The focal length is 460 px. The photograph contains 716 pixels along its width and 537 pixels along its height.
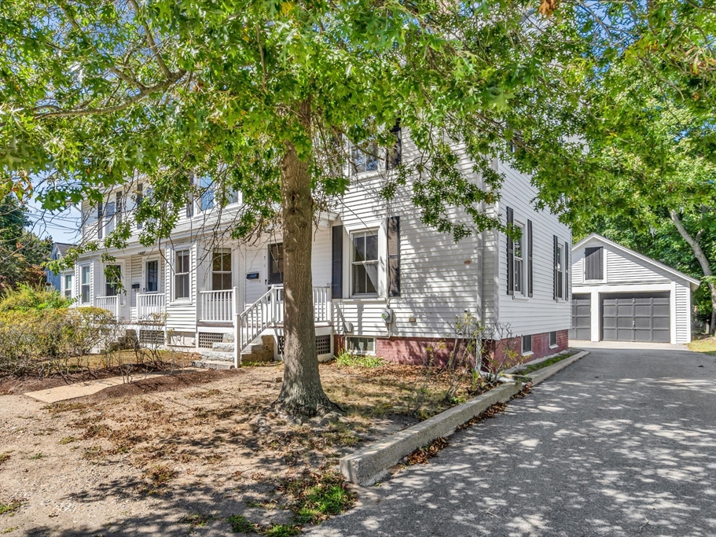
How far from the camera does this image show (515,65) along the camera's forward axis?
3.82 meters

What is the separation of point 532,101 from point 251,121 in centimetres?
476

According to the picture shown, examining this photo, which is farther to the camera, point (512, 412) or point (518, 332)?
point (518, 332)

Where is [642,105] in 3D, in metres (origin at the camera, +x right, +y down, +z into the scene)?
(3.67, -2.10, 5.83)

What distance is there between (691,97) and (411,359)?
6963mm

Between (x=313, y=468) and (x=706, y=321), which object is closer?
(x=313, y=468)

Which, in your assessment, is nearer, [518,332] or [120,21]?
[120,21]

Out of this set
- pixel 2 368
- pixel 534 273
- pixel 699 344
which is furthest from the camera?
pixel 699 344

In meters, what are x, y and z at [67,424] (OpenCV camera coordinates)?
(-3.77, 2.03, 6.12)

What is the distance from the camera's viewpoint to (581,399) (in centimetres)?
794

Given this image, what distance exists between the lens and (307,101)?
5647 mm

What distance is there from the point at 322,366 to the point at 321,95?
22.4ft

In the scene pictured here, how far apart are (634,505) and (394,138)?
5.66 metres

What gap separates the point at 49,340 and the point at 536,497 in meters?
9.48

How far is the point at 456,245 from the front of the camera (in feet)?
32.6

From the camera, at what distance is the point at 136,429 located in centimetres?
586

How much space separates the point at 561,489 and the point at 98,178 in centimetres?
513

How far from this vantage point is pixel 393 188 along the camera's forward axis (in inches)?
341

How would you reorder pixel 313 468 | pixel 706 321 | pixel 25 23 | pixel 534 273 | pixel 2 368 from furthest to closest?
pixel 706 321, pixel 534 273, pixel 2 368, pixel 25 23, pixel 313 468

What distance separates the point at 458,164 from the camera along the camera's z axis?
996 centimetres

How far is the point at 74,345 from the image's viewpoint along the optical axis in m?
9.30

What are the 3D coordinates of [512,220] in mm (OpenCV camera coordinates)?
(3573, -1110, 10569)

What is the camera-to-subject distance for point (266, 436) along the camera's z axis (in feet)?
18.0
